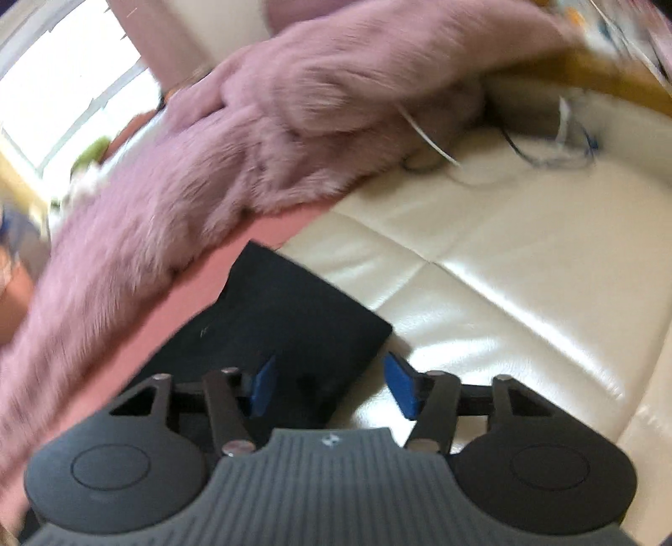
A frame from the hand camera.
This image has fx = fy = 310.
The pink blanket located at (269, 229) sits 13.8 inches from the camera.
In this image, the depth of the throw located at (252, 147) is roughly 12.3 inches.
The pants located at (294, 319) lies at roughly 6.9 inches from the camera.
From the viewpoint of this photo, the surface at (276, 345) is 6.7 inches away.
The range from the camera to the surface at (107, 132) is 75.0 inches.
In this image, the depth of the cream leather cushion located at (504, 261) is roughly 7.8 inches.
Between the surface at (498, 207) and the surface at (164, 90), the object deeper in the scene is the surface at (164, 90).
